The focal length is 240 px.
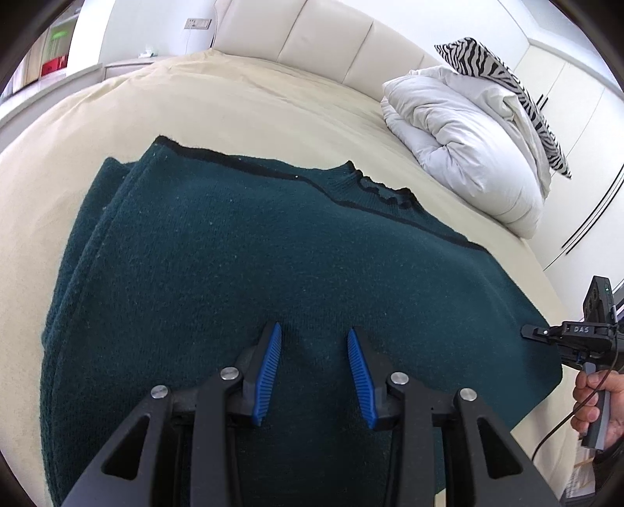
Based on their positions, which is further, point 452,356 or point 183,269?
point 452,356

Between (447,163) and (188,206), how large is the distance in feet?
1.860

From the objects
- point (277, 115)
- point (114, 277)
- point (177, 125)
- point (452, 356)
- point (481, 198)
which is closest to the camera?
point (114, 277)

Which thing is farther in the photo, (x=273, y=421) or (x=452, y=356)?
(x=452, y=356)

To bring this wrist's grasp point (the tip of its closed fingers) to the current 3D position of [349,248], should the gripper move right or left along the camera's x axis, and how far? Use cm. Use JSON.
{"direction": "right", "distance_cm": 2.5}

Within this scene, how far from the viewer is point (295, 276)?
0.132m

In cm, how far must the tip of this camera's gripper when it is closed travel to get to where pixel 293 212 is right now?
7.9

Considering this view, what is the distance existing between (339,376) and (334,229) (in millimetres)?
98

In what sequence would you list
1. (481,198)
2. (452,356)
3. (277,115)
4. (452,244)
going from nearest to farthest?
(452,356) → (452,244) → (277,115) → (481,198)

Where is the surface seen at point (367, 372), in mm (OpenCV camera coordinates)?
(20, 38, 81)

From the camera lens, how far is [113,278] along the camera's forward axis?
3.16 inches

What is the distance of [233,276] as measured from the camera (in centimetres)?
11.5

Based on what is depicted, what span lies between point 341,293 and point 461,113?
58.9cm

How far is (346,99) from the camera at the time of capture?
82.4cm

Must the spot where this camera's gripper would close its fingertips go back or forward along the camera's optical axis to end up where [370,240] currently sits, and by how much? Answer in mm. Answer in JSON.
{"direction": "forward", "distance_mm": 45}

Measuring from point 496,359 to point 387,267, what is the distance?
0.503 ft

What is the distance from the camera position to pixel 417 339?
0.144m

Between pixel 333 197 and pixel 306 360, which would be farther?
pixel 333 197

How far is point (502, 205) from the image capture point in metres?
0.464

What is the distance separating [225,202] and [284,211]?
1.55 inches

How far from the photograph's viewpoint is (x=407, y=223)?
22.9 cm

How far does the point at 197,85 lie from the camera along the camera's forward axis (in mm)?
292

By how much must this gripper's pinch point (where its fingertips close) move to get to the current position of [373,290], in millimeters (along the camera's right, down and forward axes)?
(40, -21, 20)

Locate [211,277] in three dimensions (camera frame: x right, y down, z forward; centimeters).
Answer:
(-4.9, 0.4, 10.9)

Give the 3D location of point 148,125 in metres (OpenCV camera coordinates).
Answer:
(-0.168, -0.147, 0.167)

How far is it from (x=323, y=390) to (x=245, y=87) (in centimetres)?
53.0

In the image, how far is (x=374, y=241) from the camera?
17.8cm
